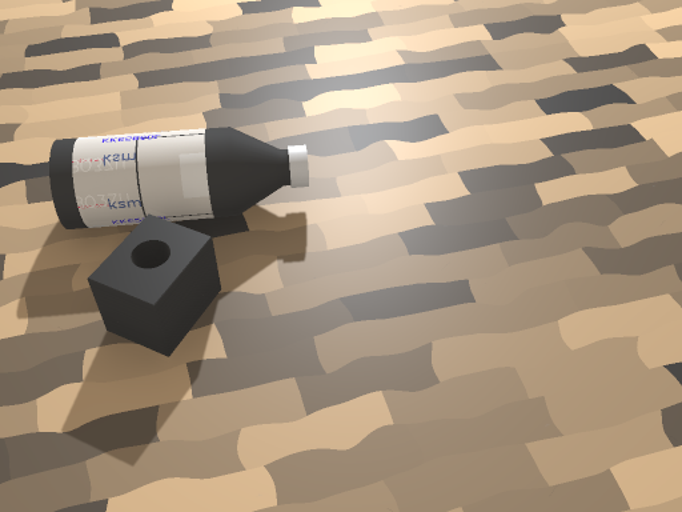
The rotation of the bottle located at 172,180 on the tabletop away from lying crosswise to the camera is 7 deg.
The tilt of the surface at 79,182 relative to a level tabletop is 48 deg.
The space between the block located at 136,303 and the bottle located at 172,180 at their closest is 2.5 centimeters.
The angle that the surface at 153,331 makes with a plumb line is 0 deg.
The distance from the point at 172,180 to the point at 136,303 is 10.2 centimeters.
